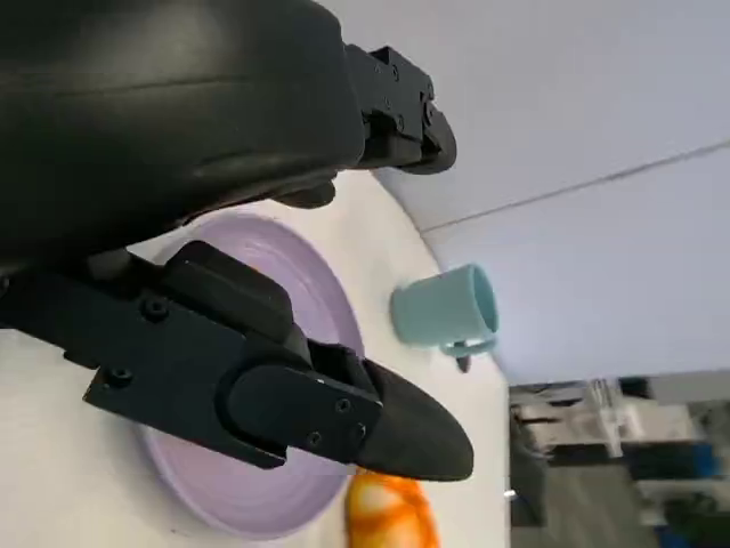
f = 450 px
The camera sees the spot at column 558, row 195 at a depth of 52 cm.
The estimated depth of the spot at column 682, row 226 from the camera is 50 cm.
The Euclidean distance from the spot at column 682, row 226 to the spot at column 405, row 526 measures 44 cm.
The front-to-back separation from the spot at column 405, row 526 back to the spot at column 394, row 183 is 23 cm.
Going straight from the spot at column 648, row 257 to the spot at column 394, row 183 covers 33 cm.
